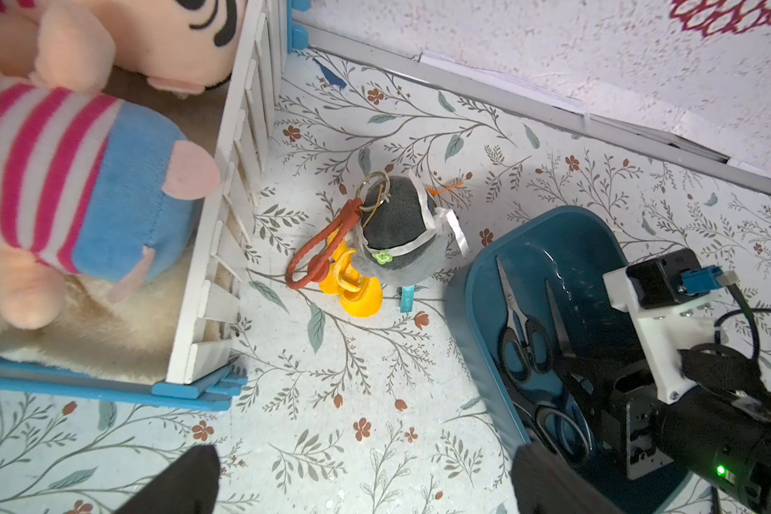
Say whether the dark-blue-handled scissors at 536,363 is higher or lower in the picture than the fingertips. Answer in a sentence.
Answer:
The dark-blue-handled scissors at 536,363 is higher in the picture.
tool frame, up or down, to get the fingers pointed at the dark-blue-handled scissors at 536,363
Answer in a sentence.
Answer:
The gripper should go down.
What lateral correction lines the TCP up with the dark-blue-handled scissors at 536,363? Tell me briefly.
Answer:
Close to 15.7 cm to the right.
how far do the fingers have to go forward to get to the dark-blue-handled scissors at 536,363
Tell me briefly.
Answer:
Still 17.7 cm.
